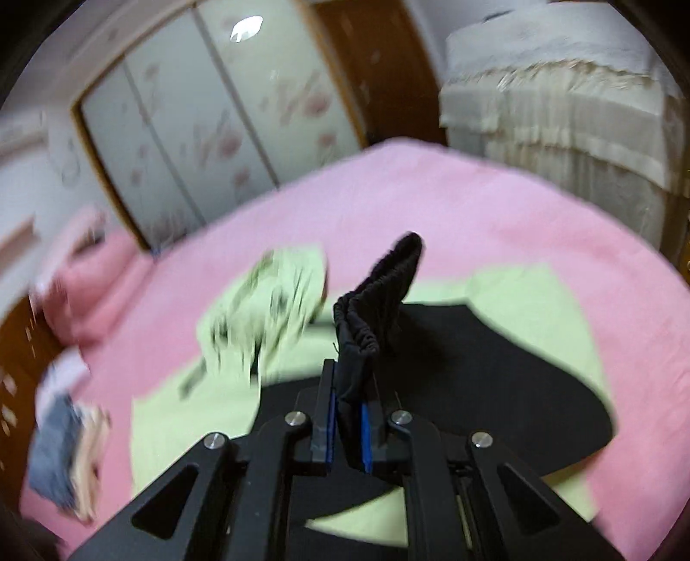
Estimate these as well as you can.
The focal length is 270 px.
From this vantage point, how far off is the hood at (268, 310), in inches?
That's 16.0 inches.
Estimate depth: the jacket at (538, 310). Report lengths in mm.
It's 242 millimeters away.
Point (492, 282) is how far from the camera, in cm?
I'd say 30.2 centimeters.
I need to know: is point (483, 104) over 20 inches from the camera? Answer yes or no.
Yes
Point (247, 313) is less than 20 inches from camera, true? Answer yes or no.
Yes
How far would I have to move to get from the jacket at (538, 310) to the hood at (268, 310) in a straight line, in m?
0.380 meters or so.
